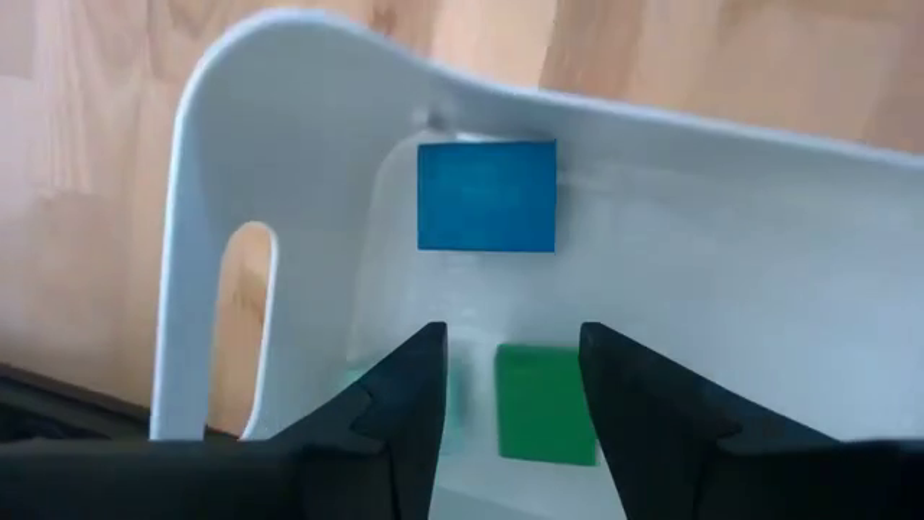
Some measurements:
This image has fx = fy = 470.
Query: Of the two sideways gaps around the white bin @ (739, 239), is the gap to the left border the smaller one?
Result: No
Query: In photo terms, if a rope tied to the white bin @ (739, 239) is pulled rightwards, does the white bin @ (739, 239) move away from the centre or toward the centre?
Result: Away from the centre
